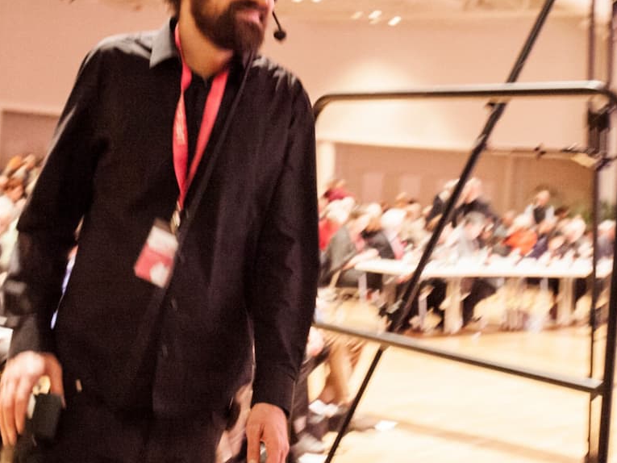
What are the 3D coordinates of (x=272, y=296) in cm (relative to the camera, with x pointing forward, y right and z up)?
(169, -6, -10)

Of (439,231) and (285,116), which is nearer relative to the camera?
(285,116)

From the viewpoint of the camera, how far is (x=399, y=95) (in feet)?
8.40

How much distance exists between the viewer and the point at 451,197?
2.63 metres

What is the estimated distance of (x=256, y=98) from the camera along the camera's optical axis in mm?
1725

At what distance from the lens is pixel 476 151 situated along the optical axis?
8.56 ft

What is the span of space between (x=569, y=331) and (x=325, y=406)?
6153 mm

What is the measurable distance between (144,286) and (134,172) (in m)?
0.18

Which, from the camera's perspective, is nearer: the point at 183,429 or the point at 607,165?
the point at 183,429

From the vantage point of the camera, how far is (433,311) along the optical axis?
33.6ft

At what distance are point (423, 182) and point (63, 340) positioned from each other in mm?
17018

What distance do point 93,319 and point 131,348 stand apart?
80mm

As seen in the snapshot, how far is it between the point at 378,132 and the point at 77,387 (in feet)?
54.9

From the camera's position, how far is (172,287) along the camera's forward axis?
162cm

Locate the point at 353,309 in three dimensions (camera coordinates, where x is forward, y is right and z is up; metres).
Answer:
(11.03, 0.46, -0.79)

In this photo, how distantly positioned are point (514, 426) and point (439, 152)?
12.2 meters

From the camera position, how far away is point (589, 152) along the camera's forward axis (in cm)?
282

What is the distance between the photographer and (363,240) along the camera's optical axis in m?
10.1

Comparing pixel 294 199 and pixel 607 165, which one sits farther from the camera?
pixel 607 165

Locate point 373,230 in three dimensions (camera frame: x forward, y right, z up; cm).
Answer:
(1020, 61, 1)

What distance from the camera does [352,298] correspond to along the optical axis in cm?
959
